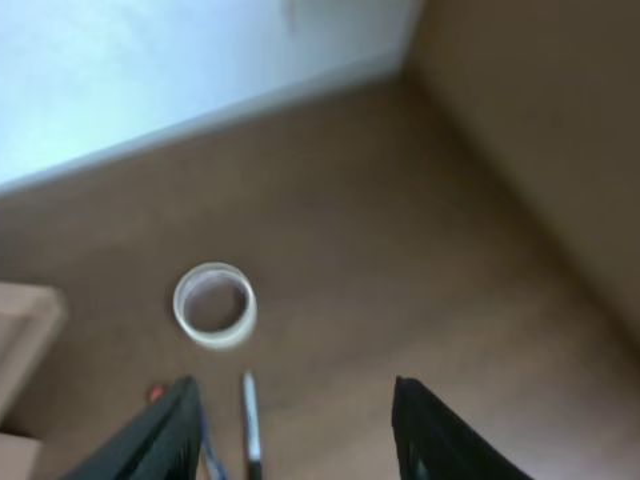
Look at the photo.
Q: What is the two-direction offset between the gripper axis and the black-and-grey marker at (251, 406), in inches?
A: The gripper should go 2 in left and 11 in down.
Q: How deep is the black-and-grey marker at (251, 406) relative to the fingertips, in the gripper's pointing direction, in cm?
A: That'd be 27 cm.
